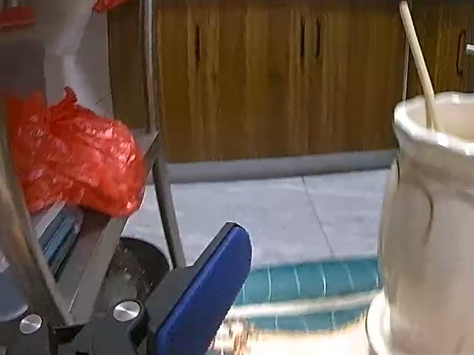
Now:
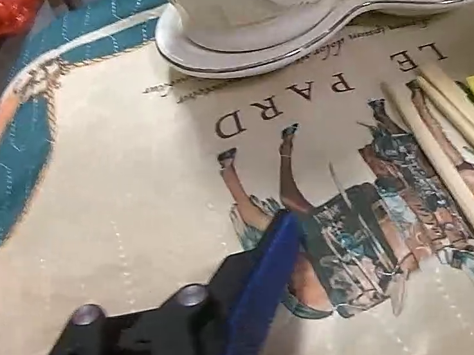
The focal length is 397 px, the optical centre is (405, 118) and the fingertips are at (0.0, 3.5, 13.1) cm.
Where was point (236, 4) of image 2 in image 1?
[471, 346]
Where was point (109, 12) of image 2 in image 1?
[293, 288]
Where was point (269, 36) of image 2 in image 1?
out of view
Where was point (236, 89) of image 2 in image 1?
out of view
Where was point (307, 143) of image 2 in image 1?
out of view
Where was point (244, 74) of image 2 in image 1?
out of view
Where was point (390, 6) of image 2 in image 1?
out of view
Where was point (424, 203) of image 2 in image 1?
out of view
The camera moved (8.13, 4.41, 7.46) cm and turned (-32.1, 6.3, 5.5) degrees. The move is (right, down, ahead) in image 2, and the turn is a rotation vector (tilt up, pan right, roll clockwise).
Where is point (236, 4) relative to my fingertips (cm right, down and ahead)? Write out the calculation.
Match in image 1: (471, 346)
Lens distortion: too large to triangulate
Estimated depth ≈ 13.4 cm
Right of the camera ≈ -6.3 cm
Down from the camera ≈ -4.3 cm
From the fingertips = (right, down, depth) - fingertips = (-6.3, -4.3, 13.4) - (0.0, 3.5, 13.1) = (-6.3, -7.8, 0.3) cm
Between the fingers? no
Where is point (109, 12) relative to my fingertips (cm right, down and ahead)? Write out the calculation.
Match in image 1: (293, 288)
Lens distortion: too large to triangulate
Estimated depth ≈ 18.7 cm
Right of the camera ≈ -18.3 cm
Down from the camera ≈ -6.5 cm
From the fingertips = (right, down, depth) - fingertips = (-18.3, -6.5, 18.7) - (0.0, 3.5, 13.1) = (-18.3, -10.0, 5.6) cm
Between the fingers? no
